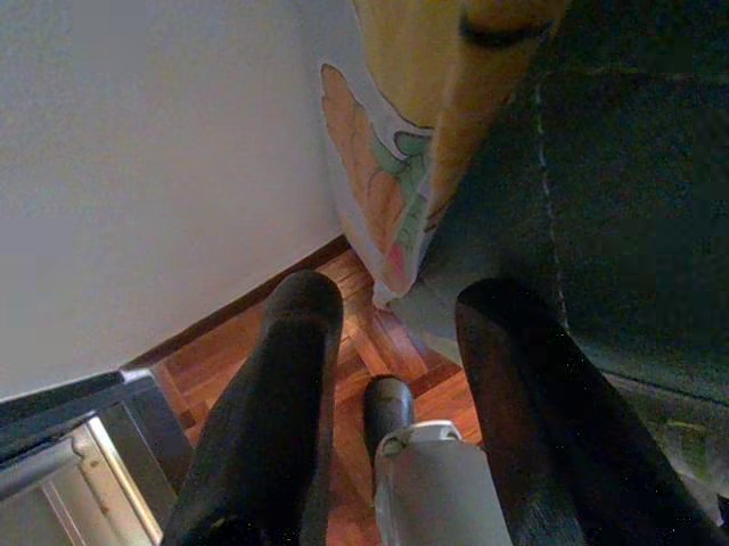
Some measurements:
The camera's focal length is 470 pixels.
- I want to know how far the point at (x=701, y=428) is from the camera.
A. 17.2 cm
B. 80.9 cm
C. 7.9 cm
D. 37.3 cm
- C
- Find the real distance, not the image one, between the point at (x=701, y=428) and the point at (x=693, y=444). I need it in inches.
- 0.2 in
